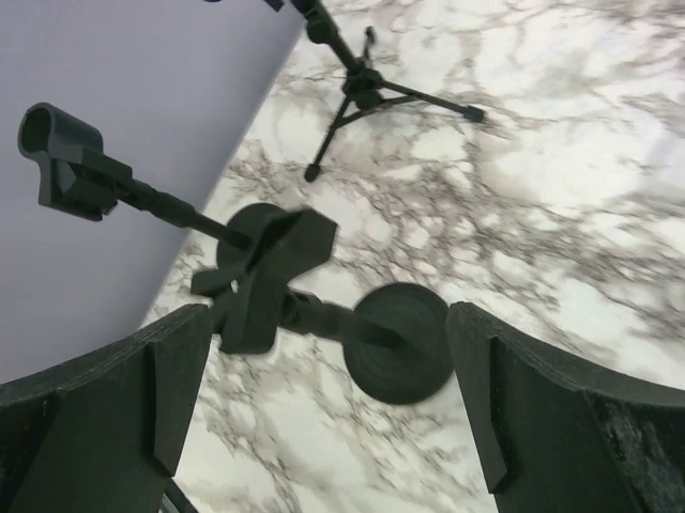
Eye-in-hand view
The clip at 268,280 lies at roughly twenty centimetres from the camera.
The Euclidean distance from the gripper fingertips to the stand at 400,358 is twenty-three centimetres.
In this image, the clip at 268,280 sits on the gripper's left.
